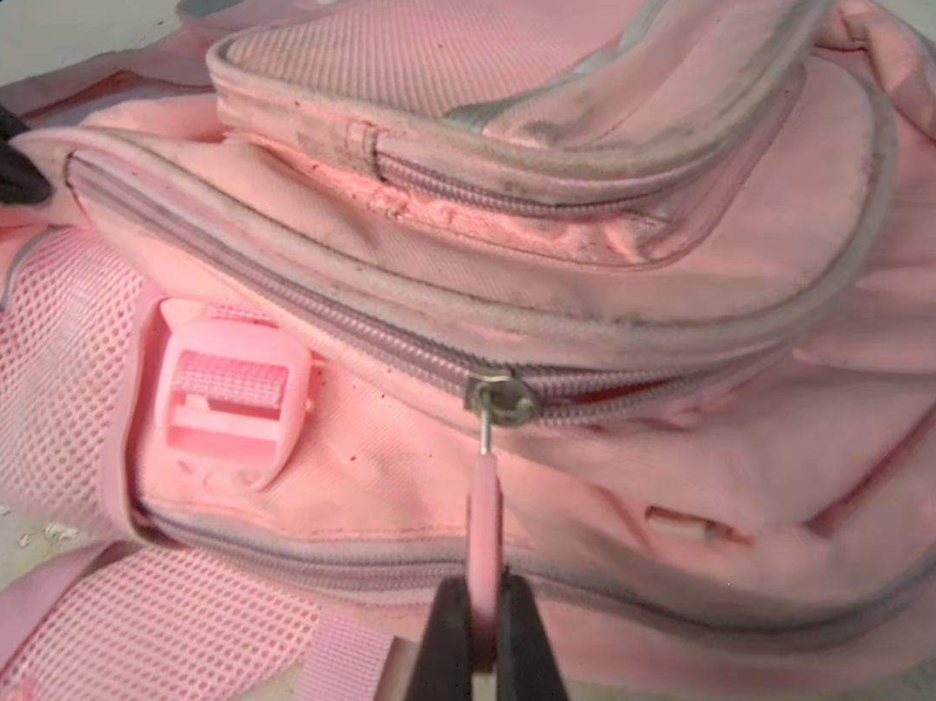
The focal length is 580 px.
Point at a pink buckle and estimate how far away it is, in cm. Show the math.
Pixel: (236, 371)
Opposite edges: (156, 393), (310, 404)
Apparent span = sqrt((310 - 156)**2 + (404 - 393)**2) = 154 px
Real span ~ 4.2 cm
Distance from the camera = focal length * real span / apparent span = 580 * 4.2 / 154 = 15.8 cm
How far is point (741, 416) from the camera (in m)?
0.152
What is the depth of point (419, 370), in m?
0.136
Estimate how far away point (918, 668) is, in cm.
16.4
